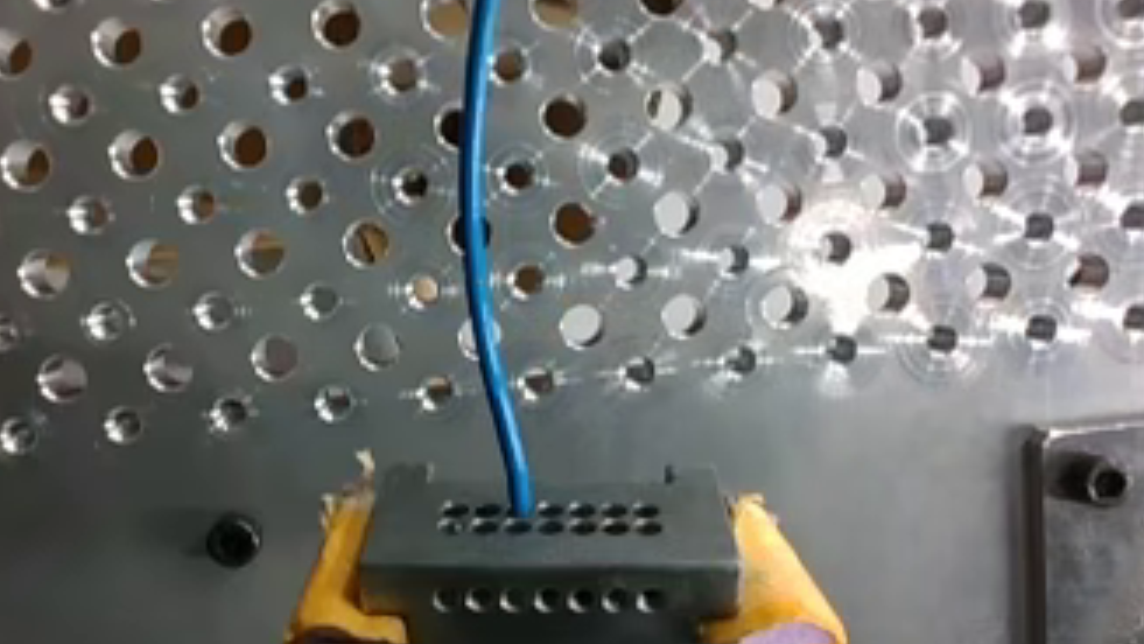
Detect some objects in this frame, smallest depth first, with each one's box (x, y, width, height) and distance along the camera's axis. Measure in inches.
black screw: [206, 514, 56, 53], 8.1 in
black screw: [1057, 455, 73, 53], 8.1 in

